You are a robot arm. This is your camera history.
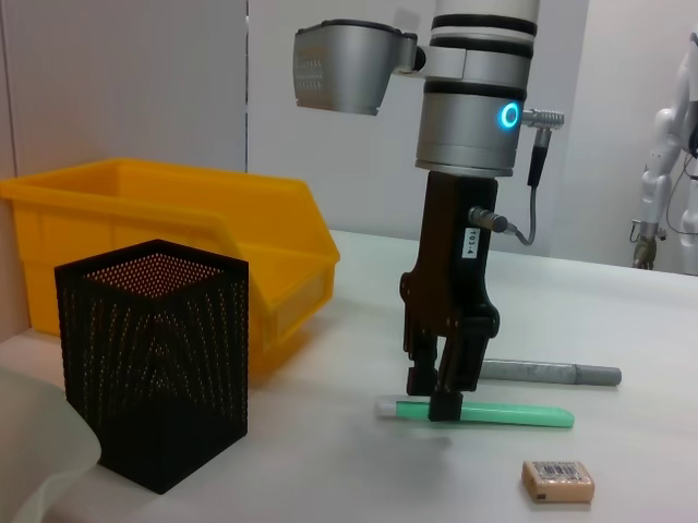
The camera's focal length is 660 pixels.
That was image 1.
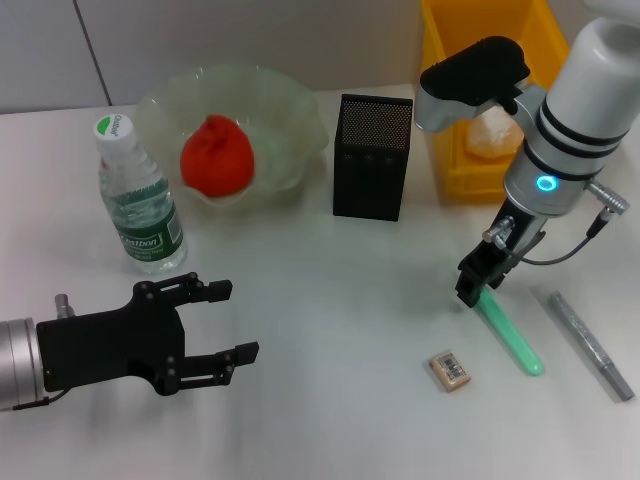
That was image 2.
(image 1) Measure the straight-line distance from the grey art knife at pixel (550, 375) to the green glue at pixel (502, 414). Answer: 8.0 cm
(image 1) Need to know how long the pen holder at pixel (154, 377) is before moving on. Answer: 14.0 cm
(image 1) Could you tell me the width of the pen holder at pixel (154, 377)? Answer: 9.8 cm
